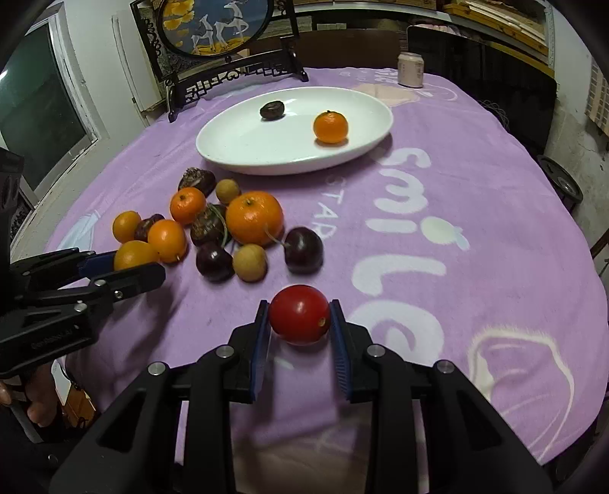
Can you tell how far the spot at pixel (115, 233) is from the camera (cm)? Answer: 19.4
Find a red cherry tomato. Give the pixel, then the depth in cm. Answer: (300, 320), 10.6 cm
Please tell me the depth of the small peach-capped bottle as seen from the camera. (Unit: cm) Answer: can't see any small peach-capped bottle
Check: the purple printed cloth seen at (476, 198) nearer than 40 cm to camera? Answer: yes
Is the spot at pixel (305, 340) farther from the camera than the pale can, or is it the other way around? Answer: pale can
Depth estimate for the dark carved screen stand, please. (Unit: cm) Answer: 50.3
